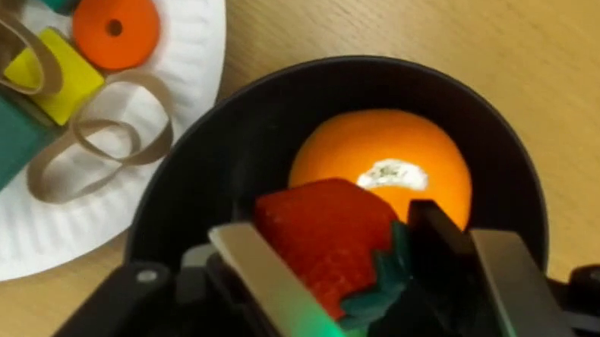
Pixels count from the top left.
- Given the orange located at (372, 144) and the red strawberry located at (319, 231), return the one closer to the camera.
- the red strawberry
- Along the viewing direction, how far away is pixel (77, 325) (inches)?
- 3.7 inches
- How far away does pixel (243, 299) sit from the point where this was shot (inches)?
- 4.1 inches
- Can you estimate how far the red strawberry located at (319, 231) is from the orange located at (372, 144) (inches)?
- 3.3 inches
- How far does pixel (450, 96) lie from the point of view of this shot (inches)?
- 8.5 inches
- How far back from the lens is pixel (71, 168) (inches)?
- 9.6 inches
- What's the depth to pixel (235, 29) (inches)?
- 10.0 inches
